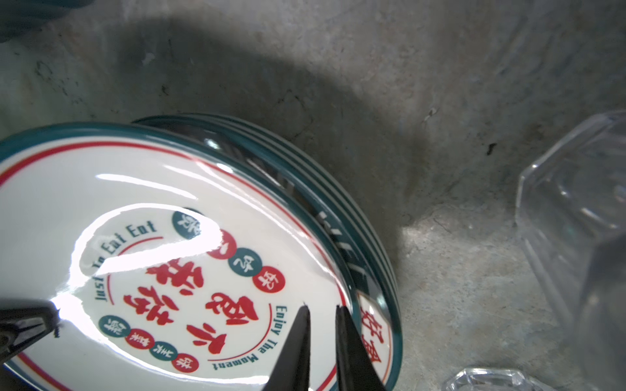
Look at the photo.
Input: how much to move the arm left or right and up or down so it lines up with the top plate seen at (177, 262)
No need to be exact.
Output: left: 3 inches and up: 0 inches
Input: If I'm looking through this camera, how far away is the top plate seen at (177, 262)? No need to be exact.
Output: about 5 inches
